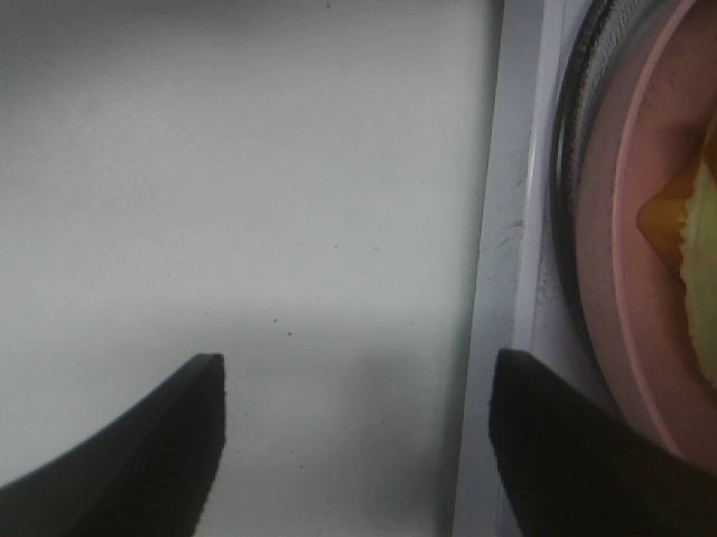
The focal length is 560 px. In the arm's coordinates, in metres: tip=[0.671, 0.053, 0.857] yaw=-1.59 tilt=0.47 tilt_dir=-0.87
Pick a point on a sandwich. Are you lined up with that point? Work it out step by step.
Sandwich: pixel (688, 229)
Spot straight below the gripper: (258, 315)
Gap right in the picture ≈ 0.119 m
Gap up in the picture ≈ 0.033 m
Picture right, in the arm's axes = (cos(yaw), sin(yaw)) = (cos(-1.59), sin(-1.59)) = (-0.019, -1.000)
Picture up, in the arm's axes = (-sin(yaw), cos(yaw)) = (1.000, -0.019)
Move = gap right * picture right + gap up * picture up = 0.119 * (-0.019, -1.000) + 0.033 * (1.000, -0.019) = (0.031, -0.120) m
New position = tip + move = (0.671, 0.053) + (0.031, -0.120) = (0.702, -0.067) m
Distance to move = sqrt(0.031^2 + (-0.120)^2) = 0.124 m
Lined up (within 0.02 m)? 0.124 >= 0.02, so no
